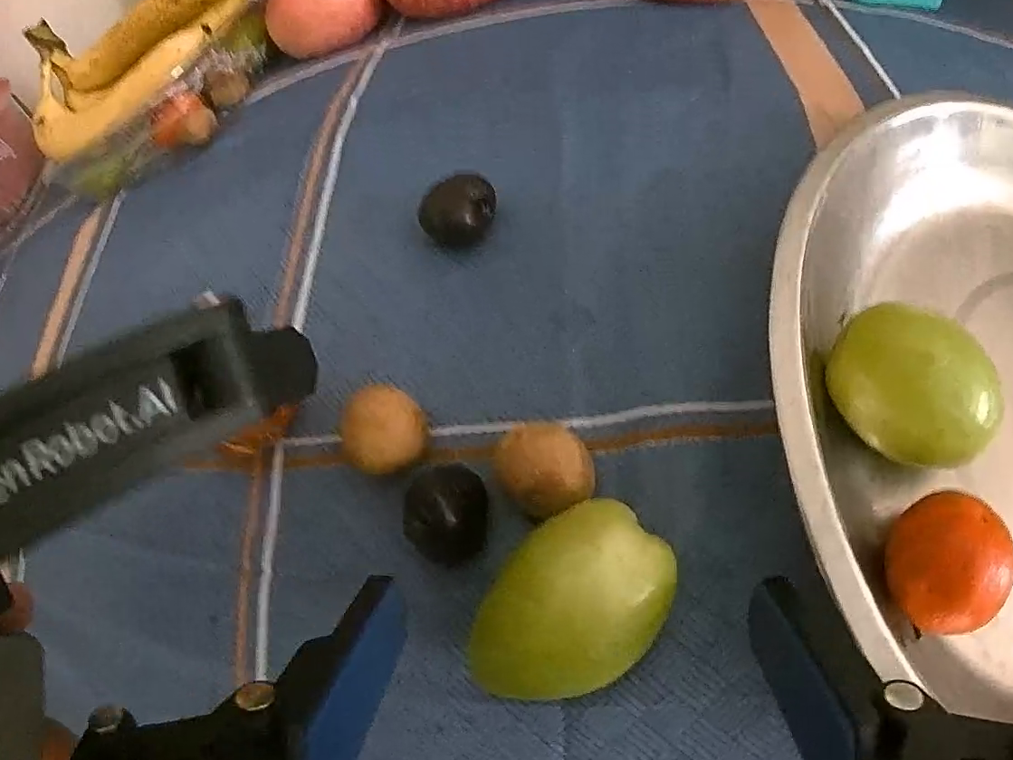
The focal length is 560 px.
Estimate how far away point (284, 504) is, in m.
0.161
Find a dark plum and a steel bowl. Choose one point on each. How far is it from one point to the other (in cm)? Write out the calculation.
Dark plum: pixel (447, 512), depth ≈ 13.3 cm
Steel bowl: pixel (794, 324), depth ≈ 11.8 cm
Gap across the image ≈ 9.3 cm
Depth gap = 13.3 − 11.8 = 1.5 cm
Total distance = √(gap across the image² + depth gap²) = √(9.3² + 1.5²) = 9.4 cm
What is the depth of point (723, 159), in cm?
16.7
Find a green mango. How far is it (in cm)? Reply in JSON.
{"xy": [574, 601], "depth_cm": 10.8}
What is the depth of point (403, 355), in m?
0.169
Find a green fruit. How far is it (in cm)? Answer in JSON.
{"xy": [913, 383], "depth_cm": 11.0}
